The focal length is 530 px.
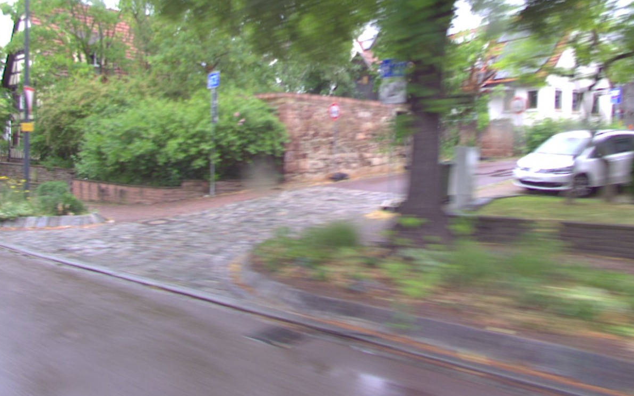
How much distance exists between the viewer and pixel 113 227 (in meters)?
12.2

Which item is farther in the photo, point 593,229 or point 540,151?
point 540,151

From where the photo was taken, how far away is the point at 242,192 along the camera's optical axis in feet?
56.2

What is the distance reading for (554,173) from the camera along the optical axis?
14.1 m

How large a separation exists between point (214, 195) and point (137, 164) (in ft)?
8.49

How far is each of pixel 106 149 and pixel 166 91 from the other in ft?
15.5

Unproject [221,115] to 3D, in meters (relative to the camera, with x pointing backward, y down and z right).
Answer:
(-18.21, -2.79, -3.33)

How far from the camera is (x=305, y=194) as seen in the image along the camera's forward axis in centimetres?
1579

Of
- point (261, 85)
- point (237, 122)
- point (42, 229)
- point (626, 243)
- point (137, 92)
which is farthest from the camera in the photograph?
point (261, 85)

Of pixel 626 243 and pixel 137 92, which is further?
pixel 137 92

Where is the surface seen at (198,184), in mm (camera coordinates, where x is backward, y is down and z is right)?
(-16687, -428, -3732)

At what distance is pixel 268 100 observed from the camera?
18.7 meters

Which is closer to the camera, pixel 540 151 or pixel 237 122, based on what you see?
pixel 540 151

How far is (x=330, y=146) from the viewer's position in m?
19.7

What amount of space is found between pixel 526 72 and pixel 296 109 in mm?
8343

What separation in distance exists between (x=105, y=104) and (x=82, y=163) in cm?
319

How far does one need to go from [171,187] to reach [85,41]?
1300 centimetres

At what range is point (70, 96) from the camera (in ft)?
67.4

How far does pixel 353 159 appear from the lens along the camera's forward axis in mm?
20578

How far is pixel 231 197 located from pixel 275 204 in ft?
7.47

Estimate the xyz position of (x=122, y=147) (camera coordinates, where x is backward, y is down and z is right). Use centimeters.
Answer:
(-1641, -153, -605)

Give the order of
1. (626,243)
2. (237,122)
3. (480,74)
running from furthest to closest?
(480,74) > (237,122) > (626,243)

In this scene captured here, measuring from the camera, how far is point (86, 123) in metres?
18.8
